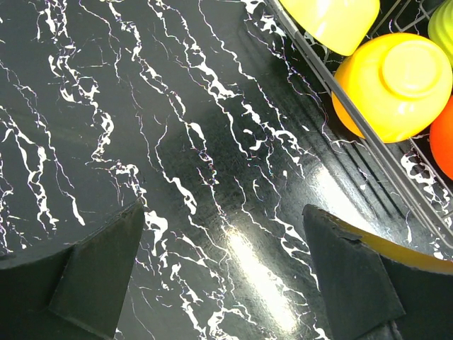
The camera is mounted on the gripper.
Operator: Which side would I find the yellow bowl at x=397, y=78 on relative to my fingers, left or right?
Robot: right
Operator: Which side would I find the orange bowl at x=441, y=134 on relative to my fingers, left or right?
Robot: right
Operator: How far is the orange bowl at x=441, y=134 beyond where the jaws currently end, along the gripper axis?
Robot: 12.5 centimetres
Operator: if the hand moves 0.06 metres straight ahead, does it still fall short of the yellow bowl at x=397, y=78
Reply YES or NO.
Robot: YES
